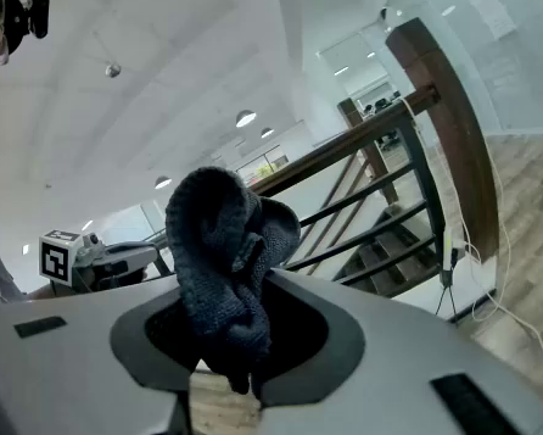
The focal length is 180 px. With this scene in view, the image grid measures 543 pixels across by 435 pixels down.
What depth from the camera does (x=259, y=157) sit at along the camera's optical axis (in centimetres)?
774.9

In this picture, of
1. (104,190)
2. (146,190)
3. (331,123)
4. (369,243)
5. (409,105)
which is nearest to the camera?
(409,105)

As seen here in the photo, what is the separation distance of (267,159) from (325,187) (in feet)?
19.840

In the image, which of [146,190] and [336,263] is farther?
[146,190]

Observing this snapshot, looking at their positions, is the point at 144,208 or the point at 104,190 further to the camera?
the point at 144,208

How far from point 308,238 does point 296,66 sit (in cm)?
241.6

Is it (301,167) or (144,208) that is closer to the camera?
(301,167)

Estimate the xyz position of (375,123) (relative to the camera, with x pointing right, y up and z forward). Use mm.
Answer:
(396, 327, 589)

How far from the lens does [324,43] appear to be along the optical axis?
2.197m

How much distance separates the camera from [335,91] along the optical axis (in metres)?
2.506

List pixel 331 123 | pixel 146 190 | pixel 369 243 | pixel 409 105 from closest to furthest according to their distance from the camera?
pixel 409 105
pixel 369 243
pixel 331 123
pixel 146 190

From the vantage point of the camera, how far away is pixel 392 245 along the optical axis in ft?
5.320

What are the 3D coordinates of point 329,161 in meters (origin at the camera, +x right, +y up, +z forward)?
(0.219, 0.202, 0.656)

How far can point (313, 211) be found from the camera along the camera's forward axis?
222.3 centimetres

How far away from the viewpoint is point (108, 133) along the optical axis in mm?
2474

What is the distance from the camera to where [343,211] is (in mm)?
2141

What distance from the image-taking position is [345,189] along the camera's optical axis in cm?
206.4

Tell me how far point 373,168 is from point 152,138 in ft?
14.405

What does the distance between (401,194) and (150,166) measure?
587.6 cm

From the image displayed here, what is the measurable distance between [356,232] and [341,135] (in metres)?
1.763

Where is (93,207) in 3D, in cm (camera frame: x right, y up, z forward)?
(-531.0, 5.6, 406.0)

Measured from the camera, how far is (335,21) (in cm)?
198.9

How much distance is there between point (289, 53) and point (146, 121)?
2988 mm
